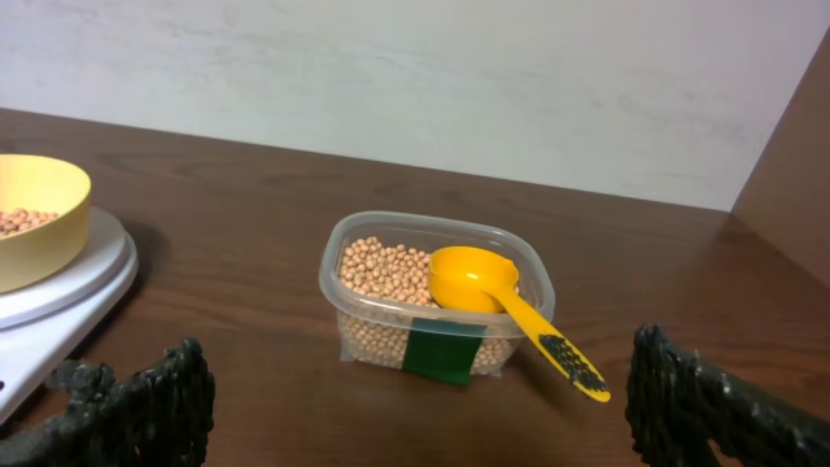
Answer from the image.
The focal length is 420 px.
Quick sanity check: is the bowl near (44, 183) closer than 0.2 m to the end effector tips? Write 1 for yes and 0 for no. 0
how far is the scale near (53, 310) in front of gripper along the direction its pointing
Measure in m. 0.144 m.
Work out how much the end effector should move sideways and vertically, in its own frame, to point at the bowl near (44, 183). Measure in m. Left: 0.272 m; down: 0.025 m.
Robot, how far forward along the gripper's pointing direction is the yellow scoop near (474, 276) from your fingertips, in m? 0.196 m.
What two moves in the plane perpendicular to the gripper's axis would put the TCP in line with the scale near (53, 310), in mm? Left: 226 mm; down: 83 mm.
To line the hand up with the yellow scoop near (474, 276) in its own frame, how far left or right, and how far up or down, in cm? Right: 4.5 cm; down: 8.8 cm.
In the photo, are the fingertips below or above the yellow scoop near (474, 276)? Below.
